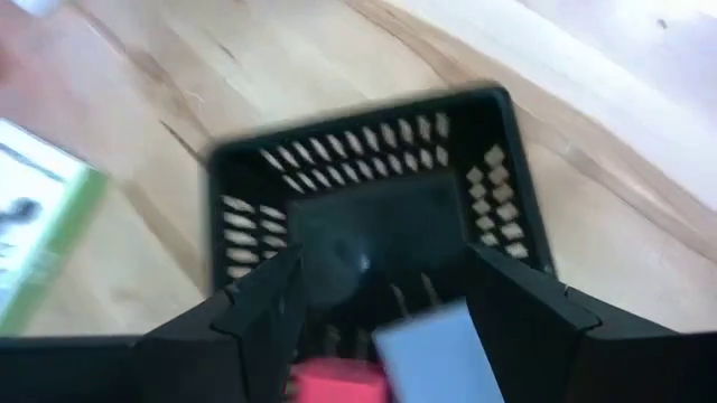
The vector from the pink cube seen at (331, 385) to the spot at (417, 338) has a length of 1.4 inches.
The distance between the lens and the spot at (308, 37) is 8.0 inches.
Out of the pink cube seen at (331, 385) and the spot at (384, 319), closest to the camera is the pink cube seen at (331, 385).
